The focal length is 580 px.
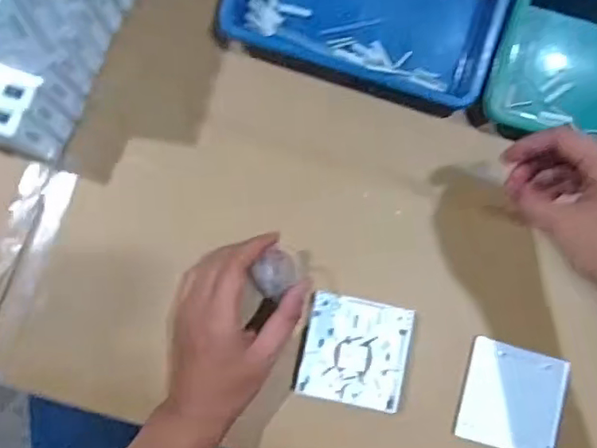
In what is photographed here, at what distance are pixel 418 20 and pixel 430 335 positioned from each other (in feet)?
0.948

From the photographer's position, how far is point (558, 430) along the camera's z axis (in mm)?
495

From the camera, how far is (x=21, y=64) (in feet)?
1.423

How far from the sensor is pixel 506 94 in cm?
52.3

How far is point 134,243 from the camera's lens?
1.760 ft

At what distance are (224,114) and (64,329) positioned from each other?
0.774 ft

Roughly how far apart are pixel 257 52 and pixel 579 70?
0.296m

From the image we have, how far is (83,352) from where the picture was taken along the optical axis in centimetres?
53.1

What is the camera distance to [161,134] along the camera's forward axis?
1.755 ft

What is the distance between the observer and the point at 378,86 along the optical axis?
1.743 ft

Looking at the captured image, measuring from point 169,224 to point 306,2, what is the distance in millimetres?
241

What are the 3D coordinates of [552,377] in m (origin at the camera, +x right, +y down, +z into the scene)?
(0.221, 0.134, 0.500)

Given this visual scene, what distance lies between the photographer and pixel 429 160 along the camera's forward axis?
516 millimetres

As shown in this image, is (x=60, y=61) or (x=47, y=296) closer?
(x=60, y=61)

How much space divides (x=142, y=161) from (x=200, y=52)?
0.114 meters

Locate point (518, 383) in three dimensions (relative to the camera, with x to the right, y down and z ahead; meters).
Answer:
(0.193, 0.140, 0.504)

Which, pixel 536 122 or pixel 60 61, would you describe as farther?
pixel 536 122

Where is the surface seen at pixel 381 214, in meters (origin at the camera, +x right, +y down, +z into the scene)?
(0.076, -0.009, 0.525)

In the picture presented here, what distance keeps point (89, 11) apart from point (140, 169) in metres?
0.137

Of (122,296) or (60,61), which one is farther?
(122,296)

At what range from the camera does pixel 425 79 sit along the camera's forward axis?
0.530 metres
